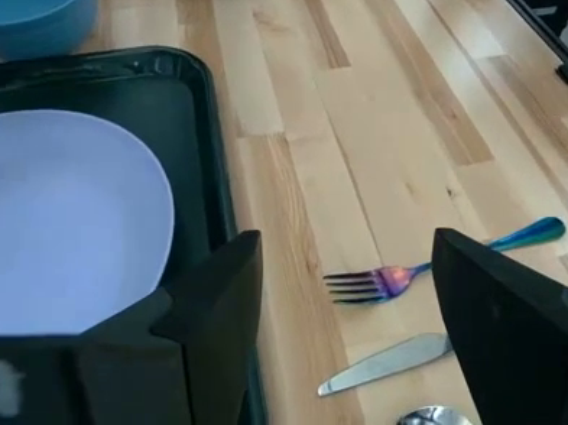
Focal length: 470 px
Which way must the plate located at (9, 217) move to reach the tray located at (143, 86), left or right?
(A) right
(B) left
(A) right
The plate located at (9, 217) remains still. In the picture, must the tray located at (143, 86) travel down or up to get to it?
(A) up
(B) down
(B) down
